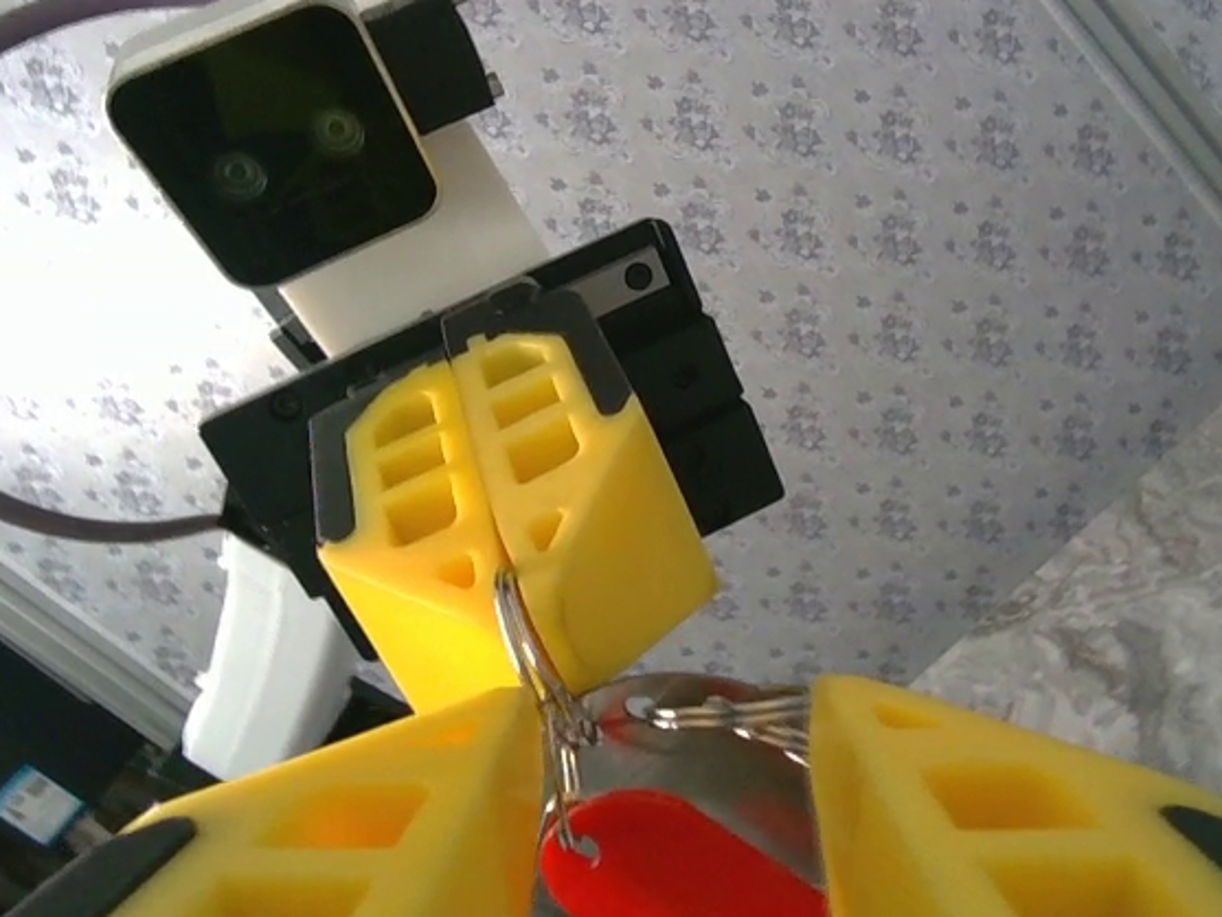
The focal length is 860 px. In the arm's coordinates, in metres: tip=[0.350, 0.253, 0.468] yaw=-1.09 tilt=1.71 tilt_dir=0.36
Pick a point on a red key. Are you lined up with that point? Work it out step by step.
Red key: at (663, 861)
Going straight down, the gripper lands at: (778, 816)
Gap right in the image ~ -0.015 m
Gap up in the image ~ 0.002 m
Image right, in the arm's axes = (cos(yaw), sin(yaw)) = (cos(-1.09), sin(-1.09)) = (0.462, -0.887)
Image up, in the arm's axes = (-sin(yaw), cos(yaw)) = (0.887, 0.462)
Move = gap right * image right + gap up * image up = -0.015 * (0.462, -0.887) + 0.002 * (0.887, 0.462) = (-0.005, 0.014) m
New position = tip + move = (0.350, 0.253) + (-0.005, 0.014) = (0.345, 0.267) m
Length of the move = sqrt((-0.005)**2 + 0.014**2) = 0.015 m
Lined up (within 0.02 m)? 0.015 < 0.02, so yes
